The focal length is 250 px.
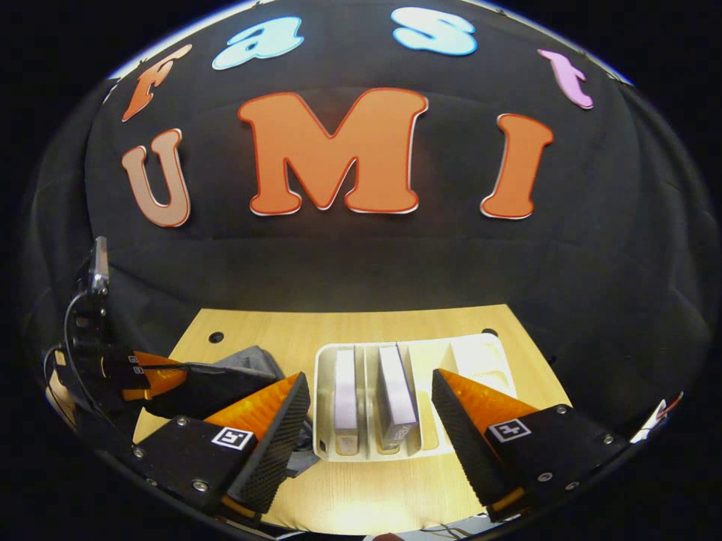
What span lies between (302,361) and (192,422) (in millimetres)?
581

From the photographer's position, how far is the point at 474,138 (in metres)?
0.41

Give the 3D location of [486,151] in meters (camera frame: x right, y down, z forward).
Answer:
(0.284, -0.308, 0.428)

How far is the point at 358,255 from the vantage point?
24.58 inches

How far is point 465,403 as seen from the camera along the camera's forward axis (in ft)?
0.31

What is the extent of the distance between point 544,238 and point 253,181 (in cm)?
81.2

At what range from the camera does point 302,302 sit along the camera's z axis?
0.74 meters

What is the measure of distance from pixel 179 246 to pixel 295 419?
2.442 feet

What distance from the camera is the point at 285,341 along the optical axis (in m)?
0.67

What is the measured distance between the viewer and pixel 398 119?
389 millimetres

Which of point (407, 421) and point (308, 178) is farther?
point (308, 178)

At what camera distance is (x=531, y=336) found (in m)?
0.82

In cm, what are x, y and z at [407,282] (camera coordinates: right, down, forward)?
(13.4, 3.8, 68.6)

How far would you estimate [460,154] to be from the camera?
1.436 feet

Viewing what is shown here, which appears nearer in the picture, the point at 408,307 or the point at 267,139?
the point at 267,139

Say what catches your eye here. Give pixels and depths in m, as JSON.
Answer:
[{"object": "bookshelf", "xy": [405, 398], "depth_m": 0.279}]

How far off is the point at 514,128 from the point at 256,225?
0.69m
